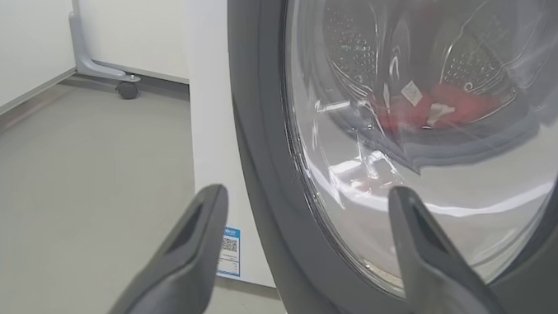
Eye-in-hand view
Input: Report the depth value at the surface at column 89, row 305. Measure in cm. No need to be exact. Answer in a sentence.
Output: The camera is separated from the surface at column 89, row 305 by 62 cm.
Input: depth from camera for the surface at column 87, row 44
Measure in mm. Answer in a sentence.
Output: In this image, the depth of the surface at column 87, row 44 is roughly 1153 mm.
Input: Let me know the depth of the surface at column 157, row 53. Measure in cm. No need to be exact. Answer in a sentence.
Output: Relative to the camera, the surface at column 157, row 53 sits at a depth of 111 cm.
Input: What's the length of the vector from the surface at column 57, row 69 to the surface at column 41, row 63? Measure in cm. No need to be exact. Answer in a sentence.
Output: distance from the surface at column 57, row 69 to the surface at column 41, row 63 is roughly 5 cm
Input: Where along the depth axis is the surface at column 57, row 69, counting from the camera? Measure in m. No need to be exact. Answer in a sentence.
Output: In camera coordinates, the surface at column 57, row 69 has a depth of 1.12 m.
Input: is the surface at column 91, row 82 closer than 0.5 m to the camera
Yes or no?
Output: No.
